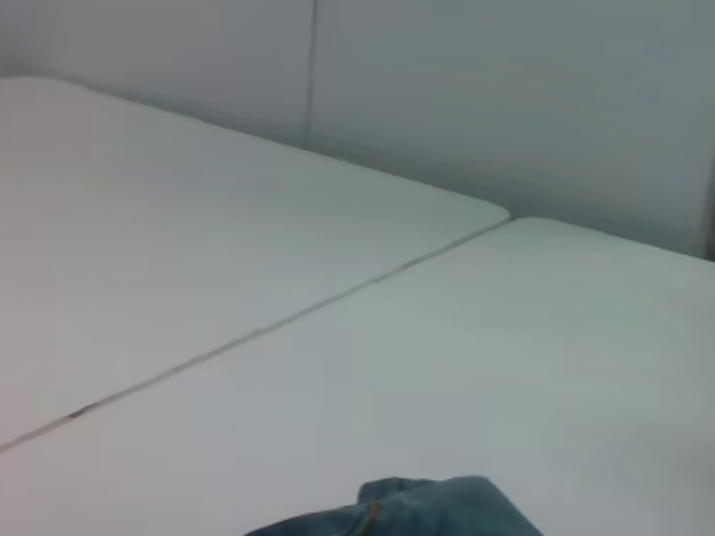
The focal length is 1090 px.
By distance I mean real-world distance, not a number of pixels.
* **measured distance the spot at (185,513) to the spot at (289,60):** 635 mm
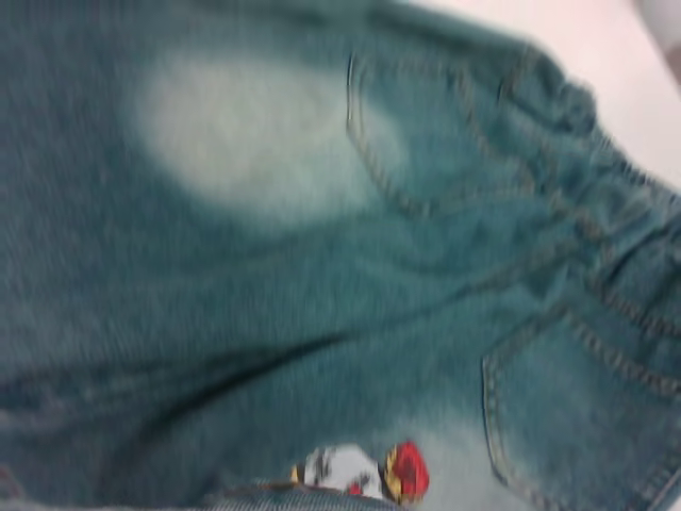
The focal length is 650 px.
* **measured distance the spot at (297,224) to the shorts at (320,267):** 46 mm
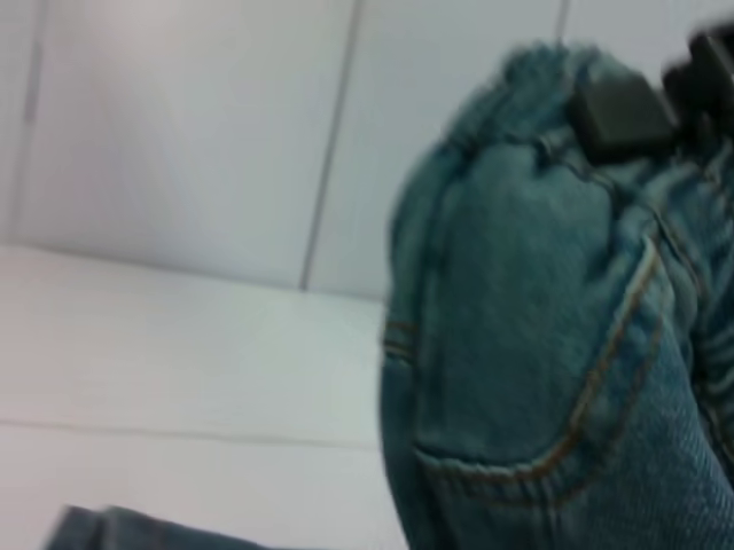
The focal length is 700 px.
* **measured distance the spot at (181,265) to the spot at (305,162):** 235 mm
